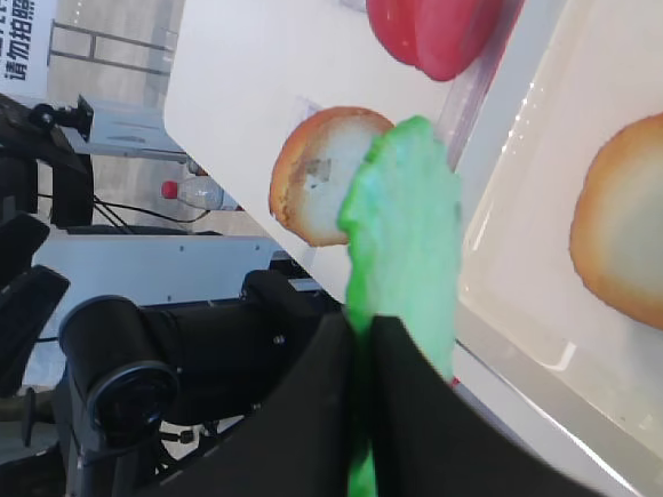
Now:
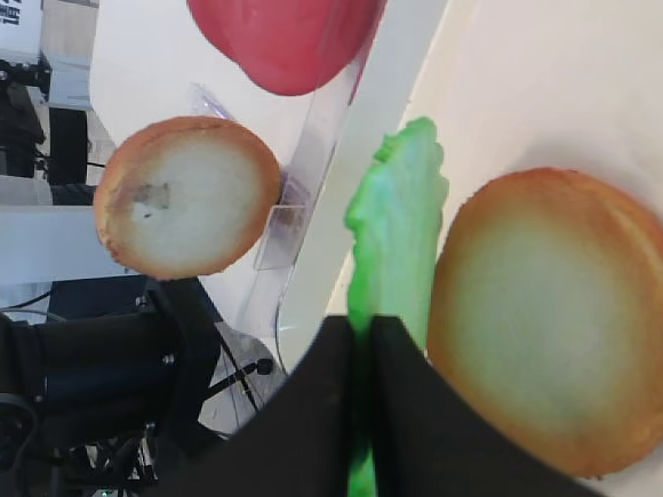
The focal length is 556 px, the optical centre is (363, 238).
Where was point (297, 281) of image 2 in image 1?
hidden
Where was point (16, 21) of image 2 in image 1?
[23, 76]
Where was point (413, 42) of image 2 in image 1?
[540, 36]
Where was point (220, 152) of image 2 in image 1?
[367, 135]
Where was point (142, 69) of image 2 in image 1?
[232, 93]
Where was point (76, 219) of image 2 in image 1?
[126, 247]
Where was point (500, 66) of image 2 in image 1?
[618, 46]
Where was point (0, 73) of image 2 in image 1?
[45, 116]
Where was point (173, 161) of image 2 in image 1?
[336, 141]
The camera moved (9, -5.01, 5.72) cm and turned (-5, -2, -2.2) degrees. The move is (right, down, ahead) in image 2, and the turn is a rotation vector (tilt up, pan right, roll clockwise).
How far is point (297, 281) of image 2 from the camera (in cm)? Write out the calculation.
Same point in image 1: hidden, so can't triangulate
Depth ≈ 28.5 cm
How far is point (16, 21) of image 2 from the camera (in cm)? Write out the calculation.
Same point in image 1: (23, 76)
Lens distortion: small
With the camera's turn undone = (23, 76) rotated by (5, 2, 2.2) degrees = (47, 13)
Parallax in x = 47 − 16 = 31 px
Pixels from centre = 47 − 363 = -316 px
Depth = (focal length × move right − pixels from centre × move ahead) / parallax = (556 × 9 − (-316) × 5.72) / 31 = (5004 − (-1807.52)) / 31 = 6811.52 / 31 = 219.7 cm
